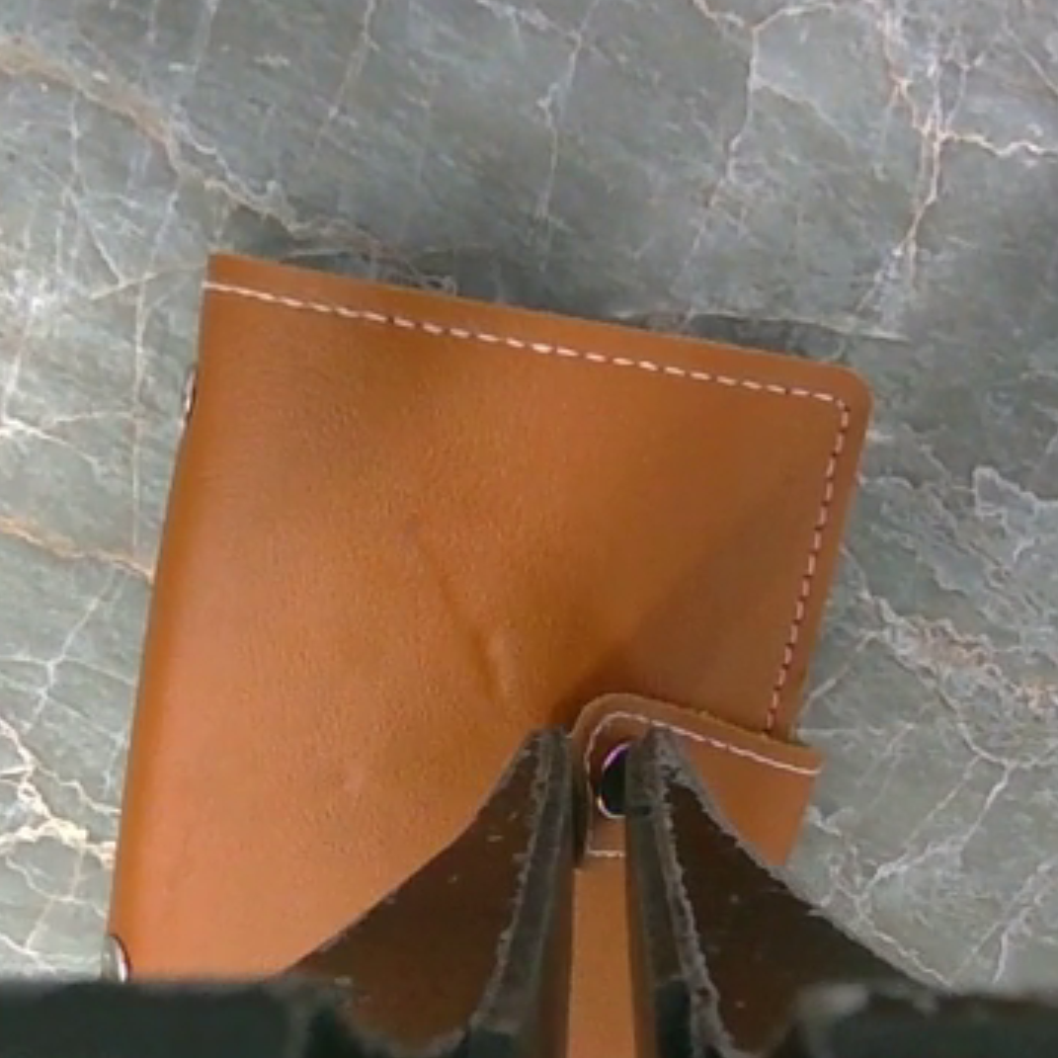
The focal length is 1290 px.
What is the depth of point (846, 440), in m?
0.153
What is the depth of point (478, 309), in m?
0.144
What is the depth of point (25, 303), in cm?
14.9
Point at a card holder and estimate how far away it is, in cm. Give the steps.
Location: (511, 502)
Edge pixels: (153, 611), (794, 708)
Apparent size = √((794 − 153)² + (708 − 611)²) = 648 px
Actual size ≈ 7.9 cm
Distance = focal length × actual size / apparent size = 1290 × 7.9 / 648 = 15.7 cm
